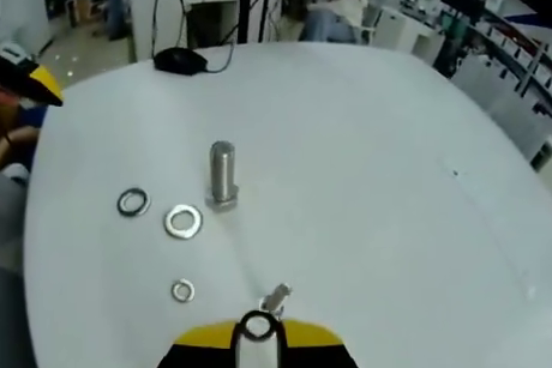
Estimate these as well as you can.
Viewed upside down, would the black mouse look higher in the photo than the small washer located at (183, 234)?
Answer: no
Which vertical edge of the picture, right or left, is nearest to the small washer located at (183, 234)?
Answer: left
If a ripple spread out evenly in all directions from the camera, which object would it pass first, the small washer located at (183, 234) or the black mouse?
Answer: the small washer
Suppose the arm on whichever side of the frame is closer handles the black mouse. Is that the right-side arm?
Answer: no
Considering only the black mouse and the small washer located at (183, 234), is the black mouse in the background or the foreground?
Answer: the background
Which side of the image, right or left, is nearer to the black mouse?
Answer: left
